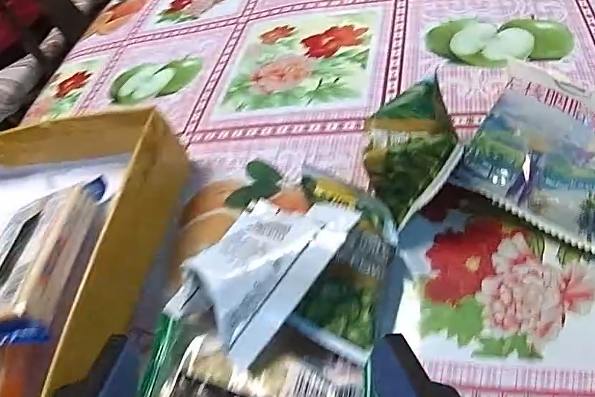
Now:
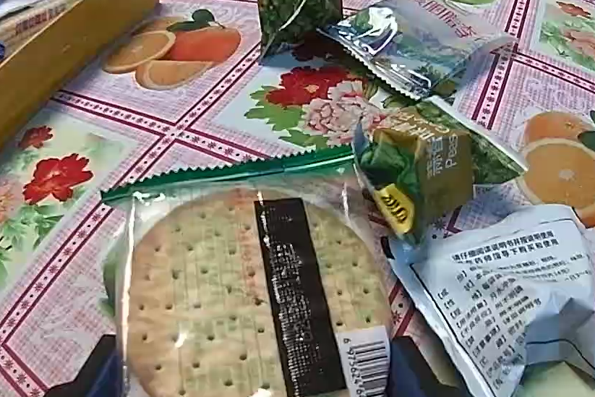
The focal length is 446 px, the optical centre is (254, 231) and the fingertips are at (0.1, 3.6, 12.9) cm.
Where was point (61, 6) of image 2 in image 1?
[80, 218]
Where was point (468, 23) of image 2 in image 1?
out of view
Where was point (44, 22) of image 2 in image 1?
[72, 255]
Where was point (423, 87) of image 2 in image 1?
out of view
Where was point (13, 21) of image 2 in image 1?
[35, 266]
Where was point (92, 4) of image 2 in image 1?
[125, 211]
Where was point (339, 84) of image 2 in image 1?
[500, 248]
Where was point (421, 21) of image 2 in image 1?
[551, 125]
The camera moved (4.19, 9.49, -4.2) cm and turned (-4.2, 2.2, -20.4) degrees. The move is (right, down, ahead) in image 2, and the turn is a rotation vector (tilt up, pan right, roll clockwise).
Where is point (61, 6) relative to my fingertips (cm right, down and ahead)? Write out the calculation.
In image 1: (80, 218)
Lens distortion: too large to triangulate
Depth by eye ≈ 25.7 cm
Right of the camera ≈ -13.2 cm
Down from the camera ≈ -15.4 cm
Offset = (right, down, depth) − fingertips = (-13.2, -15.4, 25.7) − (0.1, 3.6, 12.9) = (-13.3, -19.0, 12.8) cm
Would closing now pinch that exact spot? no
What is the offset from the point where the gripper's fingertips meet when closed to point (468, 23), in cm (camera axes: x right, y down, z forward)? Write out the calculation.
In image 1: out of view, so can't triangulate
Depth by eye ≈ 18.8 cm
Right of the camera ≈ 10.8 cm
Down from the camera ≈ -10.5 cm
Offset = (right, down, depth) − fingertips = (10.8, -10.5, 18.8) − (0.1, 3.6, 12.9) = (10.7, -14.1, 5.9) cm
Would closing now pinch that exact spot? no
